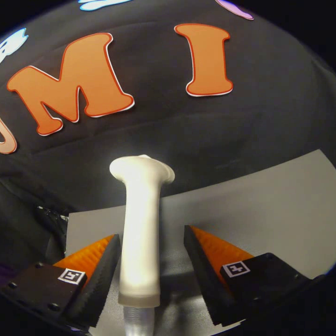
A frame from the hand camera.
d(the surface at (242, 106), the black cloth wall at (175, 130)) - 26.3 cm
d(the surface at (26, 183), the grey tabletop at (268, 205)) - 106.3 cm
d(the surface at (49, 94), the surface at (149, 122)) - 34.6 cm
